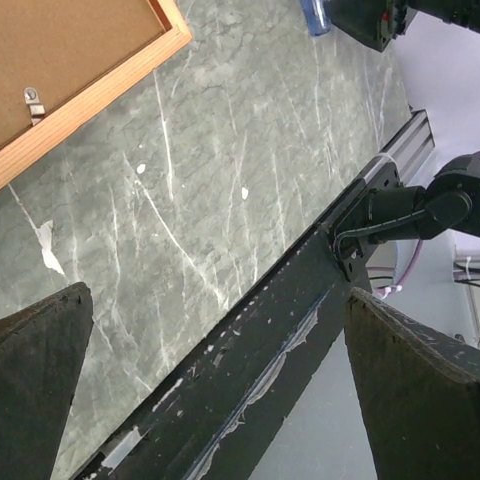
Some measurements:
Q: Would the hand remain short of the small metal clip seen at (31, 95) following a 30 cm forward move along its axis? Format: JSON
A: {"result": false}
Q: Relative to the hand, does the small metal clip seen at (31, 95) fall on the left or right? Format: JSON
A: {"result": "left"}
